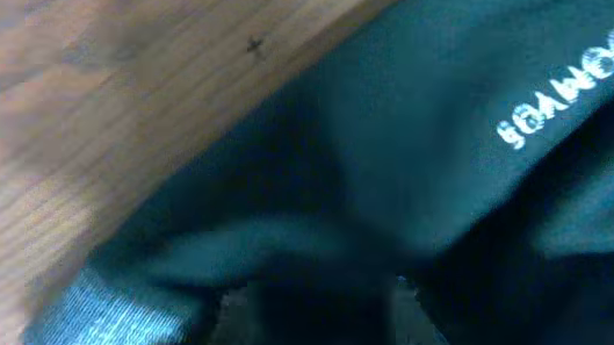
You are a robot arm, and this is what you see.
Q: In three-dimensional space, how far apart are pixel (572, 107) and pixel (280, 260)?
(1) 9.1 centimeters
(2) 2.3 centimeters
(3) 18.2 centimeters
(4) 4.6 centimeters
A: (1)
Q: Pixel (280, 260) is how far from the camera?
(1) 19.3 centimeters
(2) 6.4 centimeters
(3) 11.1 centimeters
(4) 3.7 centimeters
A: (3)
Q: distance pixel (166, 99) and pixel (439, 169)
(1) 8.1 centimeters
(2) 5.0 centimeters
(3) 3.1 centimeters
(4) 13.2 centimeters
A: (1)
Q: Estimate the real-world distance between pixel (287, 196) and pixel (78, 202).
(1) 2.5 centimeters
(2) 6.8 centimeters
(3) 4.1 centimeters
A: (2)
Q: From this vantage point, how far off is pixel (572, 107)?
(1) 14.4 centimeters
(2) 9.7 centimeters
A: (2)
